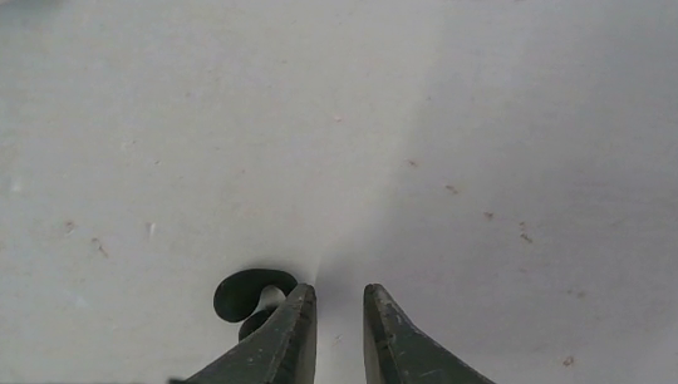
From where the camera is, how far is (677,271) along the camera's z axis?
0.607 ft

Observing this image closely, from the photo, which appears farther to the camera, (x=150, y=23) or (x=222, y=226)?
(x=222, y=226)

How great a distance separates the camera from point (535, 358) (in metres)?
0.185

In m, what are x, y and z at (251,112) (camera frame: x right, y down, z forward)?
(-0.022, -0.019, 0.135)

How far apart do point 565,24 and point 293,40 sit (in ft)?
0.236

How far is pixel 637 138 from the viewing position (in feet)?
0.530

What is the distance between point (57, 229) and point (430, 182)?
0.322 feet

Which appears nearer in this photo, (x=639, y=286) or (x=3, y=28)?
(x=3, y=28)

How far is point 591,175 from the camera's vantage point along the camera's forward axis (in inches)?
6.41

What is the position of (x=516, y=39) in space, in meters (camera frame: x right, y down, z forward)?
(0.046, -0.039, 0.143)

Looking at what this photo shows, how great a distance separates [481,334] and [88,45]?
141 millimetres

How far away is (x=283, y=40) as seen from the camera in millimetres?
131

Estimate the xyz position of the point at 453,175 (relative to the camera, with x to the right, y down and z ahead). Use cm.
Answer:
(3.2, -0.5, 15.3)

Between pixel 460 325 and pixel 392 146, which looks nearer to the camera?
pixel 392 146

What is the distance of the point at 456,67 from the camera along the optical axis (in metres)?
0.142

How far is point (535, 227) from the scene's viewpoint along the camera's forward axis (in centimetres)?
16.5

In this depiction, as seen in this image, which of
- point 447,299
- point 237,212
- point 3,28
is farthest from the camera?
point 447,299

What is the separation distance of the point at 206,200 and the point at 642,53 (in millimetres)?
126

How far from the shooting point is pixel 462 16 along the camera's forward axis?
0.138 meters

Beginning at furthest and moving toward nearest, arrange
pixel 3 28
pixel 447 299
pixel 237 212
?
pixel 447 299, pixel 237 212, pixel 3 28

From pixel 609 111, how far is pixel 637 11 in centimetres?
2.7

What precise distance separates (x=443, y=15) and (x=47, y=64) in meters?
0.093

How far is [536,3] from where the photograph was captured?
0.461 feet
